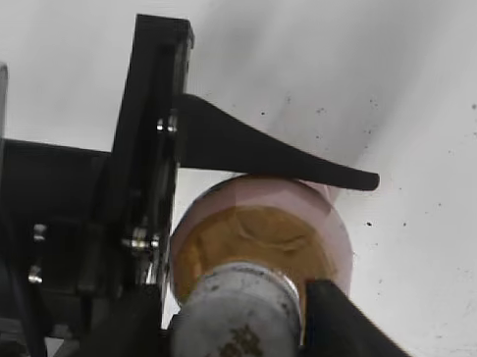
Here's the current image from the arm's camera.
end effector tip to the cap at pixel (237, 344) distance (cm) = 1.5
